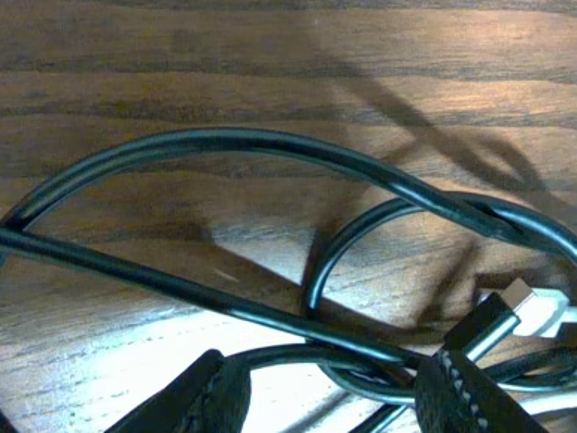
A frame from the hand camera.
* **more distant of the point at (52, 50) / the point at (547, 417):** the point at (547, 417)
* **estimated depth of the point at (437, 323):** 133 millimeters
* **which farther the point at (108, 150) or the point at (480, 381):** the point at (108, 150)
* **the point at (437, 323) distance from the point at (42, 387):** 98 millimeters
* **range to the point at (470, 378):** 80 millimeters
